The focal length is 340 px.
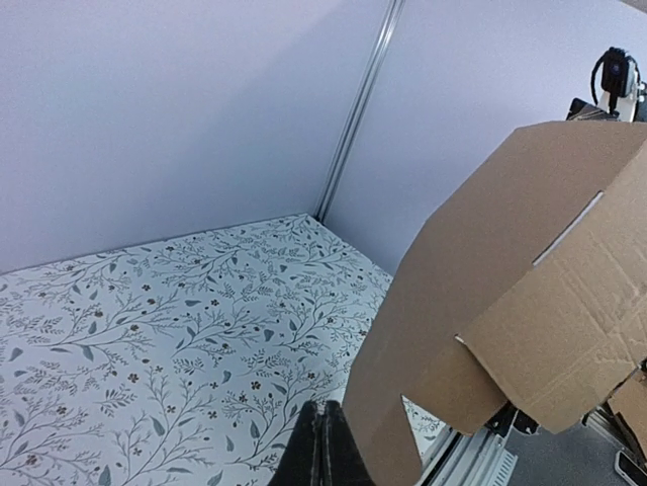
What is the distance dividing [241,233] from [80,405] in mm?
596

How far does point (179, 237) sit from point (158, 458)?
539mm

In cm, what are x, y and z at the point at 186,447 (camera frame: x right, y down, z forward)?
(-18.4, 28.8, 39.1)

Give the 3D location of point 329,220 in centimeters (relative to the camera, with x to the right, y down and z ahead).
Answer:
(3.1, -5.9, 116.2)

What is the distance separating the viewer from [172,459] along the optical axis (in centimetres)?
36.7

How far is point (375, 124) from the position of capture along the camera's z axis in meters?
0.983

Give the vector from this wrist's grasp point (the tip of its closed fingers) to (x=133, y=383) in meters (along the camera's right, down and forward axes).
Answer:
(-0.284, 0.169, 0.350)

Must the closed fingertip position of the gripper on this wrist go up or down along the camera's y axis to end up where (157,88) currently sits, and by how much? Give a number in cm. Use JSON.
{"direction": "up", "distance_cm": 33.4}

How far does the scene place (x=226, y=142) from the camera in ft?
2.471

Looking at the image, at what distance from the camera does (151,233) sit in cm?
73.1

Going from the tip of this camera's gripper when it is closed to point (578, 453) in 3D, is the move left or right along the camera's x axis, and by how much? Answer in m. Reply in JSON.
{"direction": "right", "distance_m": 0.596}

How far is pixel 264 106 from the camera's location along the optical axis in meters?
0.769

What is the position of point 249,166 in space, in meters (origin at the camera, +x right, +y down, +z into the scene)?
(-0.178, -0.179, 0.845)

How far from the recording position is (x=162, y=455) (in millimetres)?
367

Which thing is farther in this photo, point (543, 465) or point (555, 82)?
point (555, 82)

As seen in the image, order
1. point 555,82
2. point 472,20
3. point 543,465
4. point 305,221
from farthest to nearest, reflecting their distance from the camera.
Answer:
point 305,221 > point 472,20 > point 555,82 > point 543,465

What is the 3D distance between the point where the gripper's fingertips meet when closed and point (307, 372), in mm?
524

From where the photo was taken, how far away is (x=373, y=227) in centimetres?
104.8

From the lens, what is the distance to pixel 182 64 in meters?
0.569

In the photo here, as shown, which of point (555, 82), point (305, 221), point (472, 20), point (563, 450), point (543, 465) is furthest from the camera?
point (305, 221)

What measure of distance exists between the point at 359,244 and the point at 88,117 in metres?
0.839

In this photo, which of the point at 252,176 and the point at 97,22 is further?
the point at 252,176

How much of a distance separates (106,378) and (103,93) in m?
0.474

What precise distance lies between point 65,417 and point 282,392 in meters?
0.346

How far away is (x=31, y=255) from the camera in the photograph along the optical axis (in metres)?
0.525

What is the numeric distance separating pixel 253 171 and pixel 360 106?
1.289 feet
